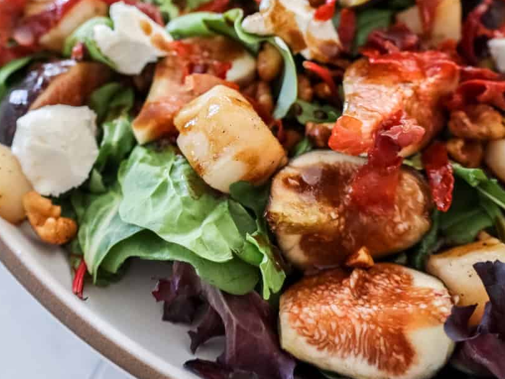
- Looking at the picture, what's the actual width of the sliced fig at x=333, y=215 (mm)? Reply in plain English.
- Close to 31 mm.
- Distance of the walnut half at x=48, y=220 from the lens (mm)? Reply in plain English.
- About 393 mm.
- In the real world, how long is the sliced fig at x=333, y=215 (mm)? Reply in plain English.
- Estimated 45 mm.
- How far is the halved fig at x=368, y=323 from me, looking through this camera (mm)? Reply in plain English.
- 363 mm.
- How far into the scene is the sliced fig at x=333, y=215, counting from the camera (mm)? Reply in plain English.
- I'd estimate 379 mm.
